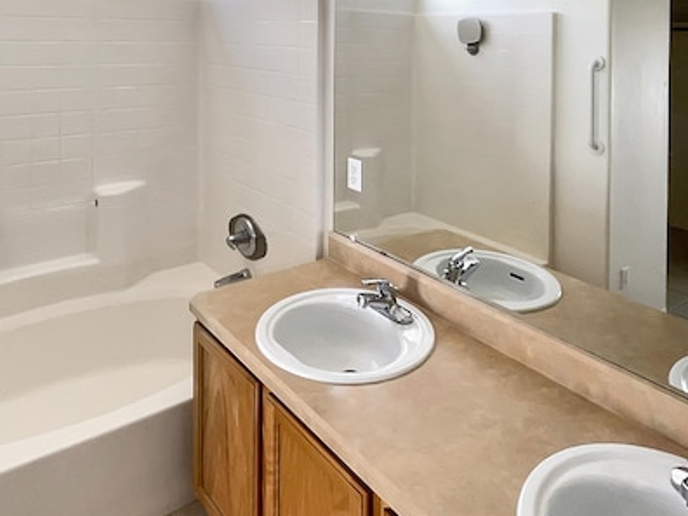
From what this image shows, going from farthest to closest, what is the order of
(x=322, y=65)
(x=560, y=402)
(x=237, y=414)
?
(x=322, y=65) → (x=237, y=414) → (x=560, y=402)

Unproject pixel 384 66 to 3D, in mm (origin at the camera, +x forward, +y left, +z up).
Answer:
(2115, -140, 659)

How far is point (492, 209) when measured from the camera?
1811mm

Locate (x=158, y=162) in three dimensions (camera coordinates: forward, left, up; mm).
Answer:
(3110, 938, 485)

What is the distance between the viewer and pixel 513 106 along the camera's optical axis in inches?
67.5

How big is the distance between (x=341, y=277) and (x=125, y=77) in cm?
155

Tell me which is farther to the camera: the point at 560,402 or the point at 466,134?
the point at 466,134

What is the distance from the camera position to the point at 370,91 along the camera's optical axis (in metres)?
2.18

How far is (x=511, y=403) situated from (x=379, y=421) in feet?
1.02

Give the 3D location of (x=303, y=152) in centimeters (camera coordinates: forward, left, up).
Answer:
(244, 16, 42)

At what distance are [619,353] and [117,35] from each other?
8.31 feet

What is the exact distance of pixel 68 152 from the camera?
2820 mm

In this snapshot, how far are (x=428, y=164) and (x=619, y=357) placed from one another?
86cm

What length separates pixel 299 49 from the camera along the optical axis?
2.36 metres

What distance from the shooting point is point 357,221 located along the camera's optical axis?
2283 millimetres

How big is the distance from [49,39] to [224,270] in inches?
52.3

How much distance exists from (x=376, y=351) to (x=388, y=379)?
0.39 metres

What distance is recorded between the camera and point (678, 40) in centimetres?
134

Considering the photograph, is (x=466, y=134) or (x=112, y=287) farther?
(x=112, y=287)

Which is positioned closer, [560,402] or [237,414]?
[560,402]

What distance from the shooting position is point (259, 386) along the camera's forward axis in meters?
1.68

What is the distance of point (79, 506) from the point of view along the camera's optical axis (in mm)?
2025

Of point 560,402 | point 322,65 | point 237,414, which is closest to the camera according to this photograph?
point 560,402
